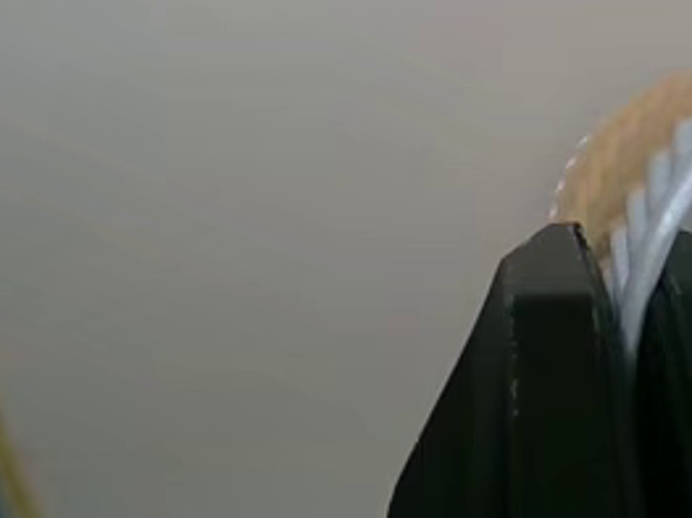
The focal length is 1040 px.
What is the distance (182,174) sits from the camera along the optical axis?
17.6 cm

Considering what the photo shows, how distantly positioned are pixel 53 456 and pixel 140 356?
0.83 inches

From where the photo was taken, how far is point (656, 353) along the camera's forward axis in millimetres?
71

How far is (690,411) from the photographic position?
6.5cm

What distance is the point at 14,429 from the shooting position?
181mm

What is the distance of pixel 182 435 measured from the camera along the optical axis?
181mm

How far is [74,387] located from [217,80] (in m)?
0.055

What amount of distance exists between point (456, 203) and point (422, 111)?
1.7cm

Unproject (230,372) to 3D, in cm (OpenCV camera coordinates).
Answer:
(-1.9, 1.8, 18.0)

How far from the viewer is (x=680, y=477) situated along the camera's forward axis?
0.064 metres

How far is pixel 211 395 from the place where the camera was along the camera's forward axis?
7.10 inches

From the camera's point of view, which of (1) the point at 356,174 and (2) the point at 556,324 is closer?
(2) the point at 556,324

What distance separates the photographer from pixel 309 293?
0.179 m

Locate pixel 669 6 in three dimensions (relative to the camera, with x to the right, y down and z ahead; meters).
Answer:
(0.057, -0.044, 0.174)

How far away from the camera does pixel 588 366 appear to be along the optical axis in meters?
0.068

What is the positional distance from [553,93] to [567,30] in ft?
0.037

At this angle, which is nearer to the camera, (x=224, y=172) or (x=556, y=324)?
(x=556, y=324)

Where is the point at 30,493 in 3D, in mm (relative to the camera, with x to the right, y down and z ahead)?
(-51, 38, 182)

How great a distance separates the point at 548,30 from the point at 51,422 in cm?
10.5

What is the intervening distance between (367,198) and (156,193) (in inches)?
1.36
